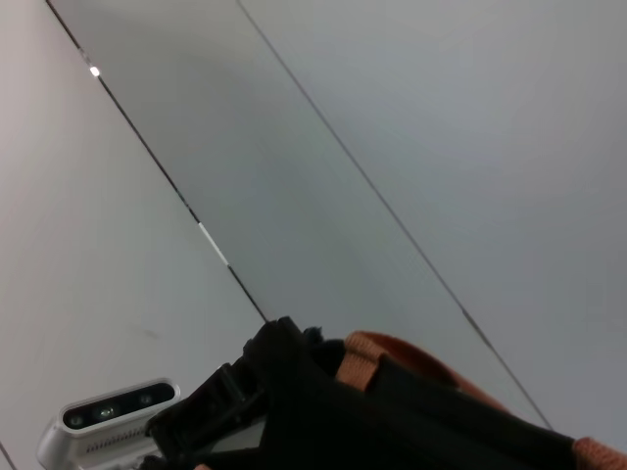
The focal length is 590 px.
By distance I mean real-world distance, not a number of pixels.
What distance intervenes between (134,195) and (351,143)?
487mm

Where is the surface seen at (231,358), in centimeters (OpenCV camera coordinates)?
(-14.1, 19.6, 94.9)

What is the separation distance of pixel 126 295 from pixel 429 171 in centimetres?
55.1

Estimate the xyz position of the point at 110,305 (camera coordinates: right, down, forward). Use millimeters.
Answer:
(-320, 106, 911)

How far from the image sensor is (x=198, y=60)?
2.692ft

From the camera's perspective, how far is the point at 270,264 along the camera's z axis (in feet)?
2.975

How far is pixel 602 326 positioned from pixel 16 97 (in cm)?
93.7

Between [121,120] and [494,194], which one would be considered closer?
[494,194]

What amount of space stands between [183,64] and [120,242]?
0.995 ft

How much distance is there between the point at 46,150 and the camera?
0.974m

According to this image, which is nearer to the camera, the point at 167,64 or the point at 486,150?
the point at 486,150

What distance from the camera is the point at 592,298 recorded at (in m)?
0.516

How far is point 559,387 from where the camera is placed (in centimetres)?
58.6

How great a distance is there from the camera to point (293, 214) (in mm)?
805

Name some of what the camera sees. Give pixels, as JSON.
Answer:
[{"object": "strap", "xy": [392, 354]}]

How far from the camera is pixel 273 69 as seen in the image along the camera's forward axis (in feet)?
2.322

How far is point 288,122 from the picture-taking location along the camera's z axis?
0.731 meters
